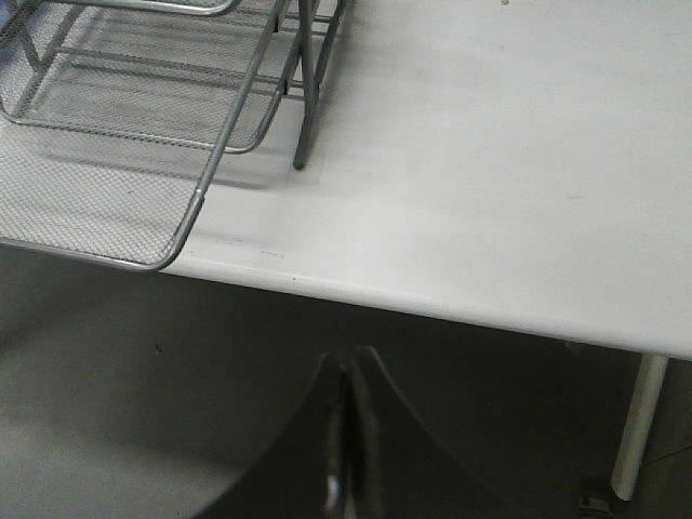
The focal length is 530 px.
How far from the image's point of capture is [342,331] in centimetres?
120.7

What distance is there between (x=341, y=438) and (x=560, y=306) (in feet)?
1.23

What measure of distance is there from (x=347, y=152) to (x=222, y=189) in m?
0.12

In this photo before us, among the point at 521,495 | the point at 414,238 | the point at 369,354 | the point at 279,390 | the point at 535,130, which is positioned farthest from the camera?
the point at 279,390

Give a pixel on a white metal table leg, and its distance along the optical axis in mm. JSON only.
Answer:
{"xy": [638, 426], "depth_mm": 788}

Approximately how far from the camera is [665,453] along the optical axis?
0.81 meters

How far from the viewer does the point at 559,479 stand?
1.03 m

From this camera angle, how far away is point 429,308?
0.42 meters

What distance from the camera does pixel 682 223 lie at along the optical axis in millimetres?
452

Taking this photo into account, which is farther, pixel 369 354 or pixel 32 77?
pixel 32 77

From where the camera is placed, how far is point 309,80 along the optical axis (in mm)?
483

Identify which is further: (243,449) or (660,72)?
(243,449)

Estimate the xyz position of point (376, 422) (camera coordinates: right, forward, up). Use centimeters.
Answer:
(0.5, 8.3, -2.7)

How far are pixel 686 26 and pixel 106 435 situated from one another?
1.20 metres

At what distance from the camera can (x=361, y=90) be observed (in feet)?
1.77

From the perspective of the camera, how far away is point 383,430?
8.0cm

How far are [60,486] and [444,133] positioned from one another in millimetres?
1048

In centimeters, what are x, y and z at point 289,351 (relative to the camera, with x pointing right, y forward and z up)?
(-12.0, 119.3, -23.5)
